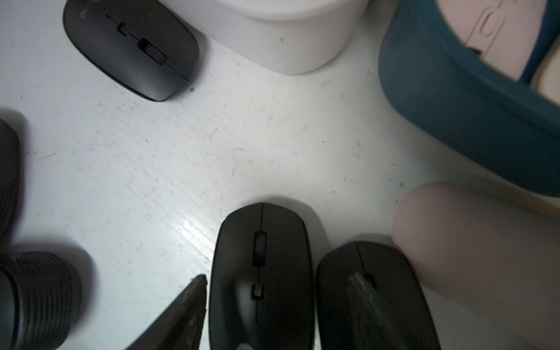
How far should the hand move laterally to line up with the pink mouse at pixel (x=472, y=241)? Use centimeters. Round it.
9 cm to the right
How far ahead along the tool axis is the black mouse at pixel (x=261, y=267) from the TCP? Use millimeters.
8 mm
